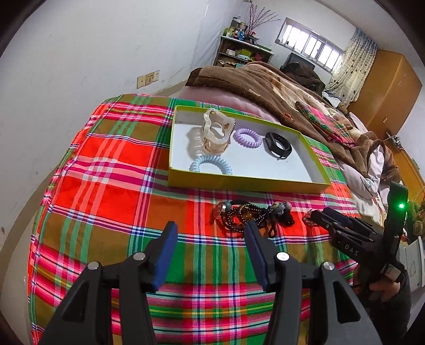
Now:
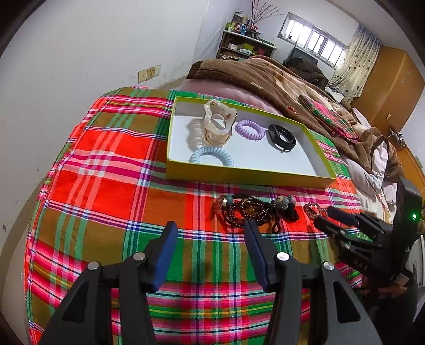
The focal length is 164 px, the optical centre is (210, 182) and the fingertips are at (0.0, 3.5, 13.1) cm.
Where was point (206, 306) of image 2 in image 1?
[207, 306]
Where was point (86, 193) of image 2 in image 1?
[90, 199]
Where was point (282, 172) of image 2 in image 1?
[278, 179]
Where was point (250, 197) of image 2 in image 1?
[248, 204]
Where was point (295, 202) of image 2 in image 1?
[291, 207]
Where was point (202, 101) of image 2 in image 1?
[201, 110]
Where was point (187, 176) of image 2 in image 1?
[187, 184]
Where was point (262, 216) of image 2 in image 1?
[259, 221]
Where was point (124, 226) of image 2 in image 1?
[129, 231]
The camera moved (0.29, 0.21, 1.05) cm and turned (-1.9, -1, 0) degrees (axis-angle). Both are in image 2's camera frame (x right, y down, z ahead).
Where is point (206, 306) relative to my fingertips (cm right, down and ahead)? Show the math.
In image 1: (207, 306)
Lens distortion: too large to triangulate
Estimated depth ≈ 11.8 cm
Right of the camera ≈ -0.3 cm
Down from the camera ≈ 11.3 cm
Offset = (right, down, depth) − fingertips = (-0.3, 11.3, 11.8) − (0.0, 3.5, 13.1) = (-0.3, 7.8, -1.3) cm
Is that point where the fingertips would close? no
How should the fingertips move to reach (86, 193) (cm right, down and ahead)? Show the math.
In image 1: (90, 199)
Lens distortion: too large to triangulate
Estimated depth ≈ 14.3 cm
Right of the camera ≈ -13.7 cm
Down from the camera ≈ 1.2 cm
Offset = (right, down, depth) − fingertips = (-13.7, 1.2, 14.3) − (0.0, 3.5, 13.1) = (-13.7, -2.3, 1.2) cm
Is that point where the fingertips would close? no
